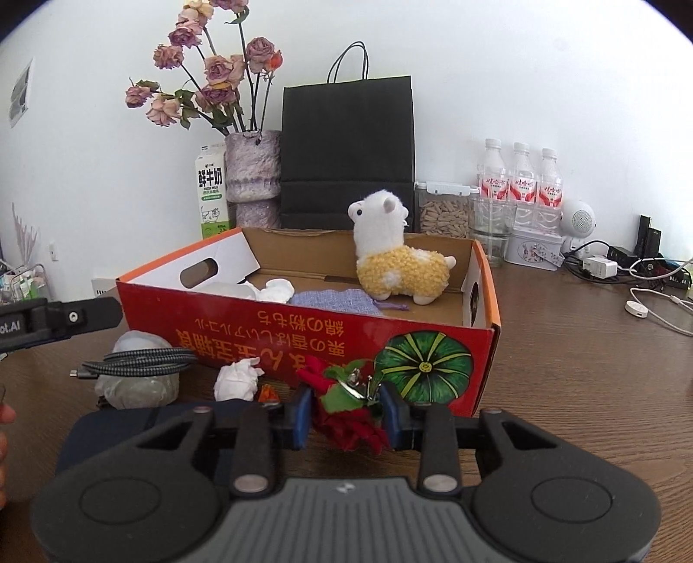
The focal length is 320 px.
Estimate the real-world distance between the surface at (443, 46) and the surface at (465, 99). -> Roughly 13 centimetres in a straight line.
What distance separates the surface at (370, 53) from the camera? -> That's 52 centimetres.
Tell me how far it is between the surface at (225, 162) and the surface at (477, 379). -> About 68 centimetres.
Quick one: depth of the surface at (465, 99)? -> The depth is 52 centimetres.
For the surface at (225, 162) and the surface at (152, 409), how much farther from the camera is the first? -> The gap is 45 centimetres.
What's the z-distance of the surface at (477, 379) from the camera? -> 18 centimetres or so.
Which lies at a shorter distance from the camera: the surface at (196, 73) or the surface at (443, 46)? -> The surface at (443, 46) sits closer.
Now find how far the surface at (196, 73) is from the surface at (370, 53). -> The distance is about 46 centimetres.
